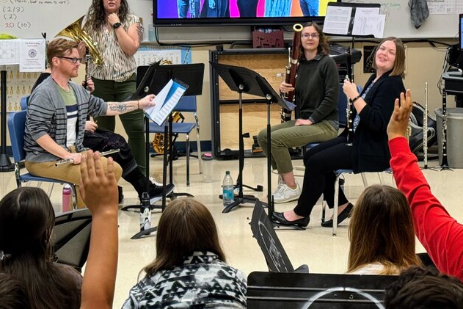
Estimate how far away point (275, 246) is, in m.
2.949
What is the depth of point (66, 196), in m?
5.629
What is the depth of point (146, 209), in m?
5.730
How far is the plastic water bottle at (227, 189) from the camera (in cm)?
636.7
